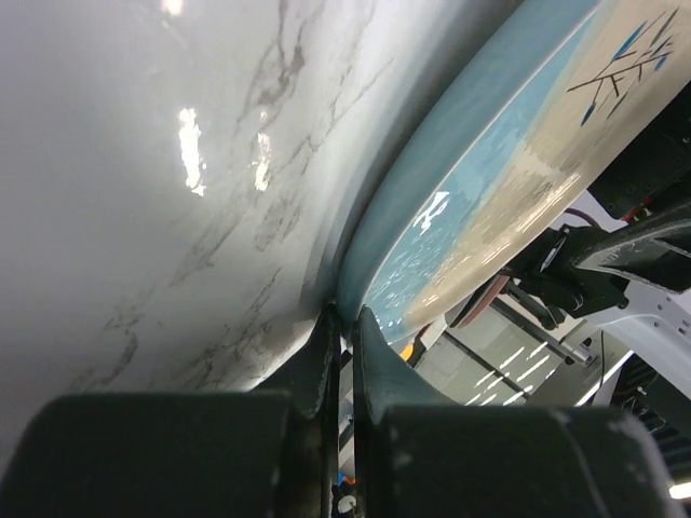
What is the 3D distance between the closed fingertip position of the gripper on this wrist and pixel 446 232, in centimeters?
5.8

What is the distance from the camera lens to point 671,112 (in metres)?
0.236

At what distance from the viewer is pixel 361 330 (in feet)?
0.374

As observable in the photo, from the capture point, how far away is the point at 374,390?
0.247 ft

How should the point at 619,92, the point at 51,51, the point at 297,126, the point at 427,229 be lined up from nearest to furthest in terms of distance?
1. the point at 51,51
2. the point at 297,126
3. the point at 427,229
4. the point at 619,92

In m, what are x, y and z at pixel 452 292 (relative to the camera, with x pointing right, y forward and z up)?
(0.061, 0.257, -0.020)

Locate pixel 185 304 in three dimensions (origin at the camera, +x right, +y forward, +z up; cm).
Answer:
(-2.8, 7.0, -0.7)

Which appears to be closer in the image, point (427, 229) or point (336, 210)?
point (336, 210)

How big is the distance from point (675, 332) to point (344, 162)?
450mm

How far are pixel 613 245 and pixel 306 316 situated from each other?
0.555 feet

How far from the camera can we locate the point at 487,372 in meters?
3.639

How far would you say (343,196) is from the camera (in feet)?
0.320

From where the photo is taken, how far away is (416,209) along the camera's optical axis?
0.329ft

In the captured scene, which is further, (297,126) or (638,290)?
(638,290)

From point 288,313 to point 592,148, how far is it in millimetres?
195

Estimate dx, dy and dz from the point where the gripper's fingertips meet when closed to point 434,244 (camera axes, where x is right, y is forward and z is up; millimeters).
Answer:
(36, 28, 25)

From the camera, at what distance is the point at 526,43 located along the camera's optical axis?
0.080 meters

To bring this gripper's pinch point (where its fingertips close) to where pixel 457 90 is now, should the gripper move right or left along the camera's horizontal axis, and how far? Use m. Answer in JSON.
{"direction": "right", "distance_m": 0.024}

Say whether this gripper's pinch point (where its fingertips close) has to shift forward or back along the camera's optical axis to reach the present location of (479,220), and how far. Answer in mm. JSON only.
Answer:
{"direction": "forward", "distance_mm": 51}

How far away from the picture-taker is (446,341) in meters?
4.249

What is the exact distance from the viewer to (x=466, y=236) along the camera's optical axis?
0.205m

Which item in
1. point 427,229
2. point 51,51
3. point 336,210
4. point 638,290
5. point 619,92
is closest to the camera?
point 51,51

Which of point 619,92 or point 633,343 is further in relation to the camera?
point 633,343

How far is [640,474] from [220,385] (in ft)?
0.323

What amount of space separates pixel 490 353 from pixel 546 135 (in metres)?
4.270

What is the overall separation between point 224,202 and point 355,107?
30 mm

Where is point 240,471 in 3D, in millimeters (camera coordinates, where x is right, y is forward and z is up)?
(-8, 30, -15)
